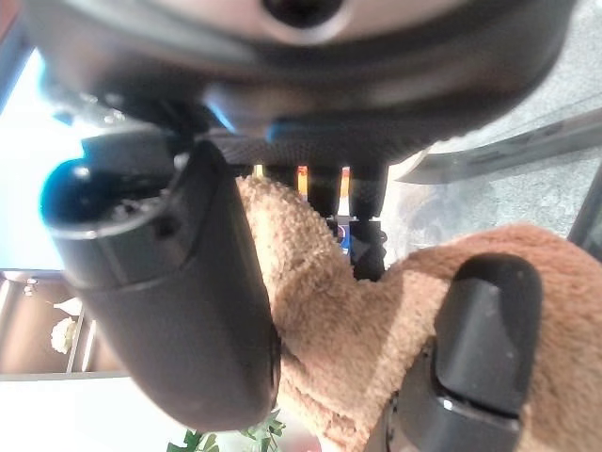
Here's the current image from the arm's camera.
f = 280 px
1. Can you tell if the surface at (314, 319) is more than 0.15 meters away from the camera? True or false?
false
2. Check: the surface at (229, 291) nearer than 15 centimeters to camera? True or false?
true
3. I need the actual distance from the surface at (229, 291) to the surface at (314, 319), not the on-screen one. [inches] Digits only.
1.0
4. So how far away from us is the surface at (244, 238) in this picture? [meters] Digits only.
0.068
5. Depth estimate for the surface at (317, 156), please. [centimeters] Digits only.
8.1
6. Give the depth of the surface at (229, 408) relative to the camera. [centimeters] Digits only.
7.5
